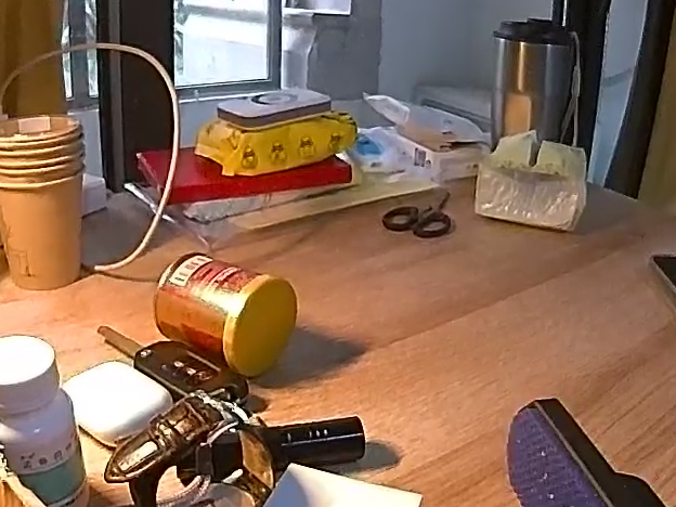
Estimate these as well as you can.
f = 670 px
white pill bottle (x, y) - (27, 420)
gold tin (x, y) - (225, 312)
